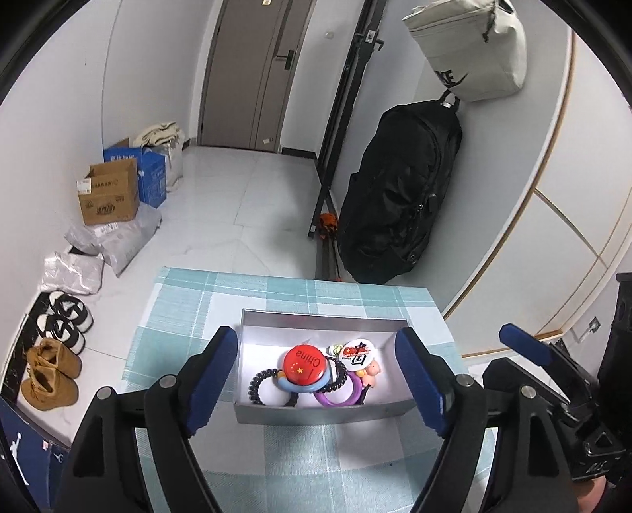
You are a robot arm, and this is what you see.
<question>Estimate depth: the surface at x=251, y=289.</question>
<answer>Around 32.8 centimetres.</answer>
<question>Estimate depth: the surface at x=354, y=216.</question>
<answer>Around 59.0 centimetres.</answer>
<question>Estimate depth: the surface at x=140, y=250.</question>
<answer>Around 86.8 centimetres.</answer>
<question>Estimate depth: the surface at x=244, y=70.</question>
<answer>Around 172.0 centimetres.</answer>
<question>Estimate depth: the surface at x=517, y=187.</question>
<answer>Around 29.9 centimetres.</answer>
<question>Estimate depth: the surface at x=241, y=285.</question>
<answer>Around 33.0 centimetres.</answer>
